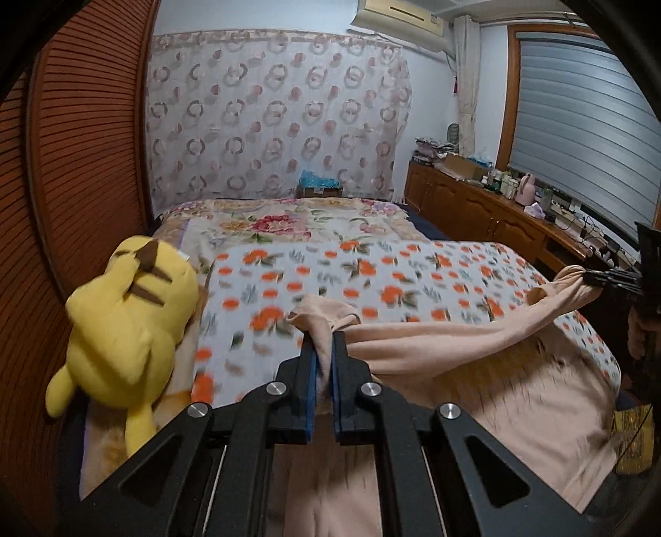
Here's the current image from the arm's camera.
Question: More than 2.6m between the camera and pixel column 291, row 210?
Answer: Nope

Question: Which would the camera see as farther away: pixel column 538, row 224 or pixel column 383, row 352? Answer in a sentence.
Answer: The farther one is pixel column 538, row 224.

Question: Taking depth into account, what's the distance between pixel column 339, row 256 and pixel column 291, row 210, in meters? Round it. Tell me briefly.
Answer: 0.96m or so.

